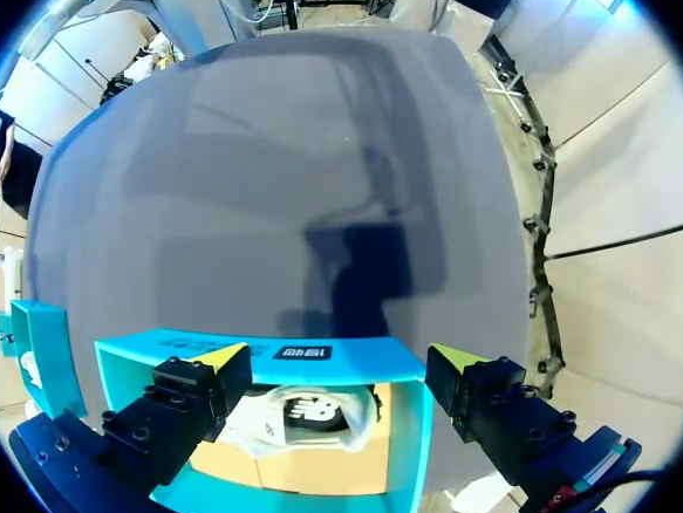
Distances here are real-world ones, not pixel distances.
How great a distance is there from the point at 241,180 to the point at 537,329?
1.54 metres

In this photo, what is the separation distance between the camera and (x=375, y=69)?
36.6cm

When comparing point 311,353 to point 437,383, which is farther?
point 311,353

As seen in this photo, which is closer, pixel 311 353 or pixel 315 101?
pixel 311 353

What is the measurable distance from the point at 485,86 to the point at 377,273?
1852 mm

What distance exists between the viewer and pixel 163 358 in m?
0.18

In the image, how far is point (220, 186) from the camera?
0.34 m

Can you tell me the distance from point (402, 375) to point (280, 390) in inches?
4.75

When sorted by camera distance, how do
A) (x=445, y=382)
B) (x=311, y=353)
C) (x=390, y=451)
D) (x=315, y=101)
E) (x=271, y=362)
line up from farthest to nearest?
(x=315, y=101), (x=390, y=451), (x=311, y=353), (x=271, y=362), (x=445, y=382)

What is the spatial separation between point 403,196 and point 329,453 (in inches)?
15.52

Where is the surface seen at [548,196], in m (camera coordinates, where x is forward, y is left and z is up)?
(1.141, -1.333, 0.382)

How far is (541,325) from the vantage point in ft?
3.41

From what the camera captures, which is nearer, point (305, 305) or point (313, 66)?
point (305, 305)

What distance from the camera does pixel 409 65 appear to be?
369 mm

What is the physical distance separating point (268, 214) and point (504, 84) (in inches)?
81.31

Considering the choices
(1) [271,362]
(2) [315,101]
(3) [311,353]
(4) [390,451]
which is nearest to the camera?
(1) [271,362]

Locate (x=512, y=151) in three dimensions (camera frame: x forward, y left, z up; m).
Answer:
(1.169, -1.065, 0.648)

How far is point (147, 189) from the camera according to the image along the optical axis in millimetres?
341

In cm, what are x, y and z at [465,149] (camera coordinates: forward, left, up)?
(34.4, -20.5, 17.6)

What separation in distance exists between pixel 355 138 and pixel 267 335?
0.31 metres

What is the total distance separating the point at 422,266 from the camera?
0.32m

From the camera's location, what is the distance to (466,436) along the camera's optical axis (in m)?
0.06

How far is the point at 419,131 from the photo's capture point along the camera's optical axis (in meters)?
0.35
